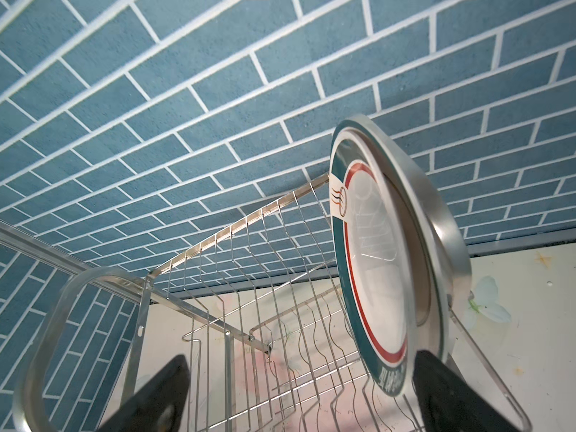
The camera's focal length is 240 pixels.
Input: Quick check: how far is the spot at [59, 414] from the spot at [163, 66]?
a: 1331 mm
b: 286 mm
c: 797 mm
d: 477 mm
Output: c
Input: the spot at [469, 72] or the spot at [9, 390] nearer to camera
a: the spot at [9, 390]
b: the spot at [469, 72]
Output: b
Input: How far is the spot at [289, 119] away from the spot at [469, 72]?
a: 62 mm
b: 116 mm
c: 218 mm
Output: c
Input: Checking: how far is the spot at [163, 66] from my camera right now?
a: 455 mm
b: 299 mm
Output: b
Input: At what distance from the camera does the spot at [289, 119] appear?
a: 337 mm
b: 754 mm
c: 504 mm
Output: a
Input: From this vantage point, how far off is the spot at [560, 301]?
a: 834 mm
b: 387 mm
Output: b
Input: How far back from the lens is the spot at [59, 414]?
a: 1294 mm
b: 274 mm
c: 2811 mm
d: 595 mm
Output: d
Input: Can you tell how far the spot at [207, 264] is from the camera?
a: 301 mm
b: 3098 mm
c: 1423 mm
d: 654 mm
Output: d
